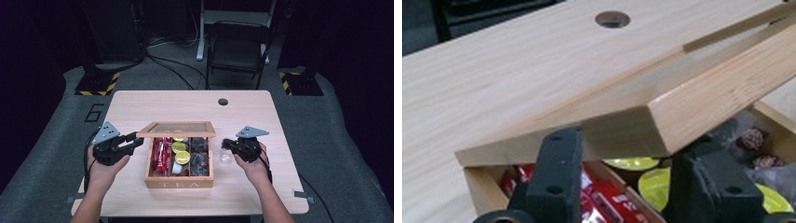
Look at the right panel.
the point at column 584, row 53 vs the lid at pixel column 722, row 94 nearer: the lid at pixel column 722, row 94
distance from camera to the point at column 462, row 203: 34.3cm
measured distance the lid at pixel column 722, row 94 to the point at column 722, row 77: 0.4cm
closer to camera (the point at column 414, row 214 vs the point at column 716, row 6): the point at column 414, row 214
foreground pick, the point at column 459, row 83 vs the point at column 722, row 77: the point at column 722, row 77
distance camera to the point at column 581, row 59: 51.3cm
